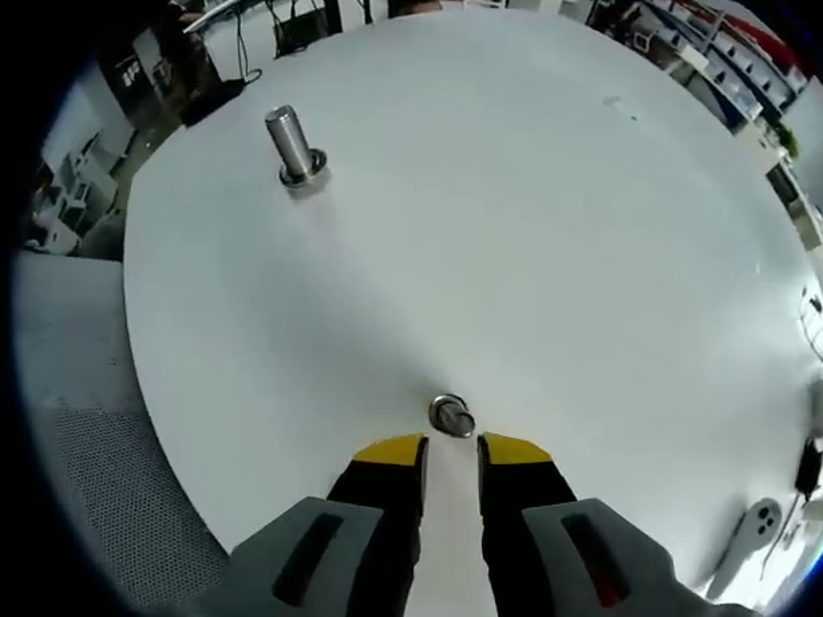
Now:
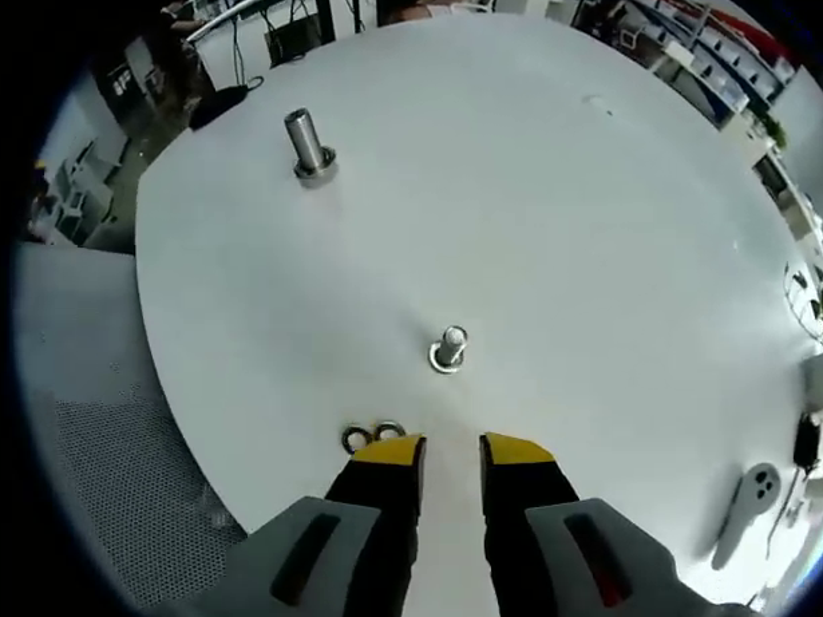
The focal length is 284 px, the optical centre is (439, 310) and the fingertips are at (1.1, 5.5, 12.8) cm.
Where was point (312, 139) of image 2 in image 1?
[298, 141]
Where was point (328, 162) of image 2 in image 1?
[318, 168]
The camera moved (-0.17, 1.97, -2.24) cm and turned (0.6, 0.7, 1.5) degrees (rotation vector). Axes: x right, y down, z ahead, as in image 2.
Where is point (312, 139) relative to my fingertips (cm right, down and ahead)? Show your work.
In image 1: (298, 141)
Lens distortion: too large to triangulate
Depth ≈ 16.2 cm
Right of the camera ≈ -9.1 cm
Down from the camera ≈ -12.3 cm
From the fingertips = (right, down, depth) - fingertips = (-9.1, -12.3, 16.2) - (1.1, 5.5, 12.8) = (-10.2, -17.8, 3.4) cm
Is that point where the fingertips would close? no
